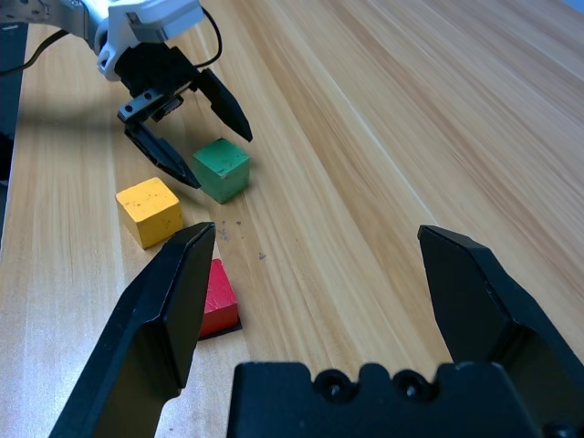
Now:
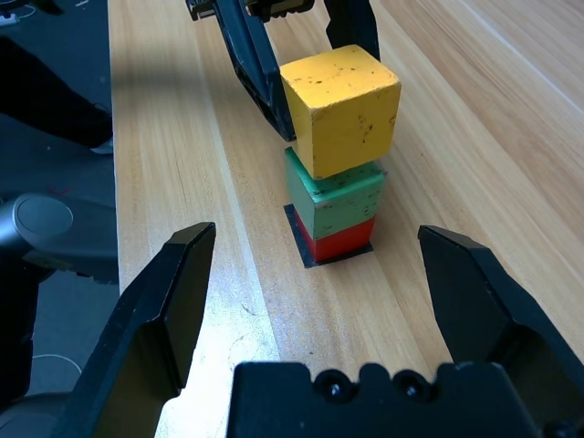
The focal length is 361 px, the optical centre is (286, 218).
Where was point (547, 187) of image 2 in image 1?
[393, 275]
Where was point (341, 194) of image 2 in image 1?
hidden
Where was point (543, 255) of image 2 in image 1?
[381, 335]
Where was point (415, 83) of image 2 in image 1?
[301, 173]
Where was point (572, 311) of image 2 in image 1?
hidden
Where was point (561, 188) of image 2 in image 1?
[403, 276]
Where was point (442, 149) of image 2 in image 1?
[314, 236]
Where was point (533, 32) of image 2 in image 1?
[401, 138]
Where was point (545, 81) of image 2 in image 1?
[404, 181]
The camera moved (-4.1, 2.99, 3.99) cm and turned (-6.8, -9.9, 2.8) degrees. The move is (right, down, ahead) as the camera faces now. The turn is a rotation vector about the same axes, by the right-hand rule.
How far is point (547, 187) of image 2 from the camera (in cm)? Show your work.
In image 1: (393, 275)
Lens distortion: small
Corrected for the turn = (393, 275) rotated by (6.8, 9.9, -2.8) degrees = (465, 227)
Parallax in x = 465 - 547 = -82 px
Pixels from centre = 465 - 286 = 179 px
Depth = (focal length * move right - pixels from centre * move ahead) / parallax = (361 * (-4.1) - 179 * 3.99) / (-82) = (-1480.1 - 714.21) / (-82) = -2194.31 / (-82) = 26.8 cm
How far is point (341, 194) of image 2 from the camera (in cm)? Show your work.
In image 1: hidden, so can't triangulate
Depth by eye ≈ 18.8 cm
